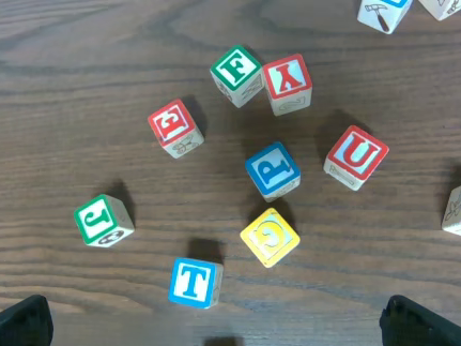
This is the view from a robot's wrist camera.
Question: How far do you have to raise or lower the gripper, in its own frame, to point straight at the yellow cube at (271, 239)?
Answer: 0.058 meters down

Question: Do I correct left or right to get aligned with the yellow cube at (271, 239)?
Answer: right

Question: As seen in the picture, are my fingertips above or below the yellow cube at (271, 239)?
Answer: below

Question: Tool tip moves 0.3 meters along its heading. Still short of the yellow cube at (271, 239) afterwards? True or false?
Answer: false

